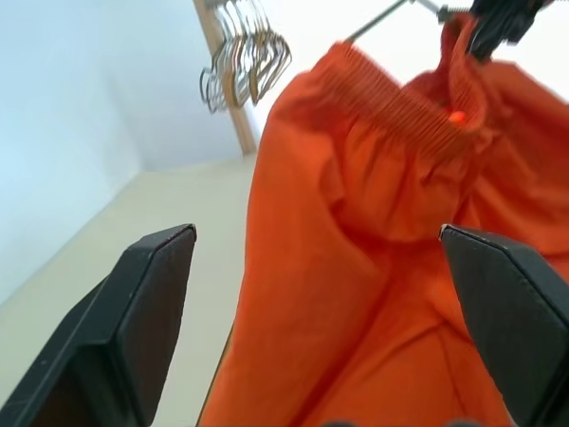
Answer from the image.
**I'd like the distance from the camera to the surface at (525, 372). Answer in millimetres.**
71 mm

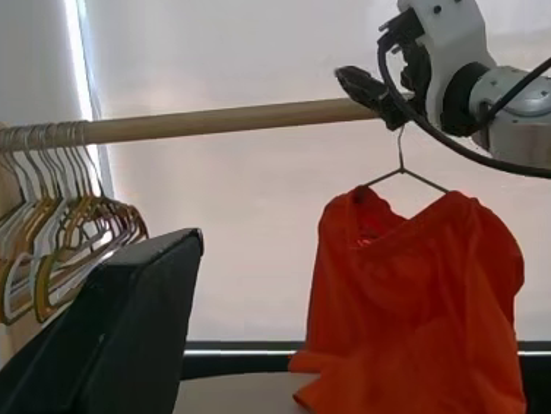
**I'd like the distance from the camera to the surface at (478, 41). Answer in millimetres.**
399 mm

